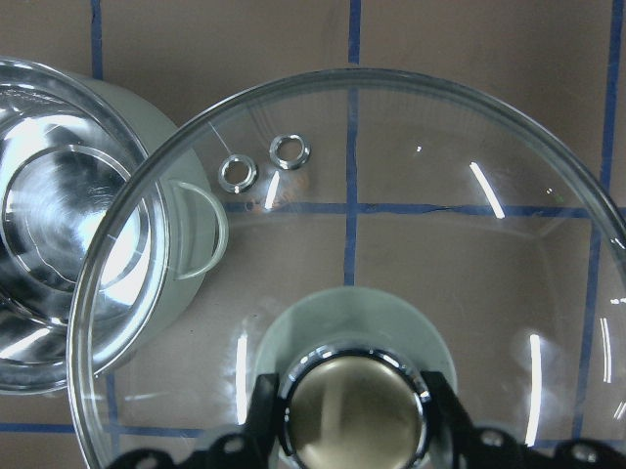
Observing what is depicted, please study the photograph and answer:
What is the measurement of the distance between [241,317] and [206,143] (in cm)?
28.1

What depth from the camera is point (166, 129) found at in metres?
0.383

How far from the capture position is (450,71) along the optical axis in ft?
1.370

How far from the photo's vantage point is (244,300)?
0.449 meters

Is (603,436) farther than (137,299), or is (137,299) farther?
(603,436)

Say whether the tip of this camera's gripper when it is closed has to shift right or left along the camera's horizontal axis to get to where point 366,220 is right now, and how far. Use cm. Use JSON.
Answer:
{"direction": "right", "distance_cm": 3.7}

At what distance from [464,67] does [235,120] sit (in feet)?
0.977

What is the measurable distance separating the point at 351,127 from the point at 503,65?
149 mm

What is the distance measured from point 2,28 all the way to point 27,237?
204mm

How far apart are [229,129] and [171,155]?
0.027m

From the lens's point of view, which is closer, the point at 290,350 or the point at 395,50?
the point at 290,350

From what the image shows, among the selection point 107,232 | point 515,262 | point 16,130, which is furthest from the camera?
point 515,262

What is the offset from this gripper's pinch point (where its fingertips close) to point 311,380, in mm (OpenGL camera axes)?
(-13, 15, 26)

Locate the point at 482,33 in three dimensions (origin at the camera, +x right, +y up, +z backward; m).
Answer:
(0.152, 0.183, -0.413)

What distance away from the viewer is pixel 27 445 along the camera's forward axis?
0.475 meters

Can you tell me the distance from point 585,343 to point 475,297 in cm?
11.7

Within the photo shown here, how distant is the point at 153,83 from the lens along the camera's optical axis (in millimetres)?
429

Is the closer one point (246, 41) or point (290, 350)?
point (290, 350)

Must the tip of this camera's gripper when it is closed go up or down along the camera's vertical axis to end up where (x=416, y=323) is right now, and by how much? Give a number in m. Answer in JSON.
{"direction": "up", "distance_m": 0.026}

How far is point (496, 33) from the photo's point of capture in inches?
16.23

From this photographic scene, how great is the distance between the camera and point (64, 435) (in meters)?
0.473

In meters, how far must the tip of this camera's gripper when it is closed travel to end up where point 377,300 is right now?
0.036

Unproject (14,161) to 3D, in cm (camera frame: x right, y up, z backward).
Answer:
(-26.4, 6.4, -39.7)

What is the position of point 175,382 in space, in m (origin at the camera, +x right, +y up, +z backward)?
(-0.141, -0.150, -0.461)

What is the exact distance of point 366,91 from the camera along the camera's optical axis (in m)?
0.194

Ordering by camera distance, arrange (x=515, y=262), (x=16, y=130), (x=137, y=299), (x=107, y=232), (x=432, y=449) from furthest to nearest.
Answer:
(x=515, y=262), (x=16, y=130), (x=137, y=299), (x=107, y=232), (x=432, y=449)

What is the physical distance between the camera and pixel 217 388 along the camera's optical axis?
1.507 ft
